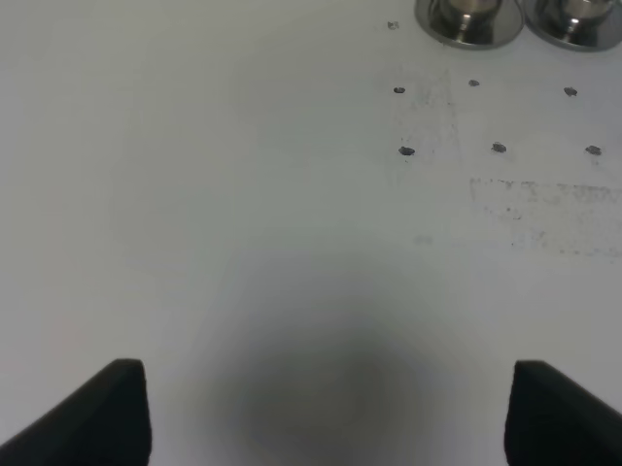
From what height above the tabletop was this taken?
0.314 meters.
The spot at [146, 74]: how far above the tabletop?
0.000 meters.
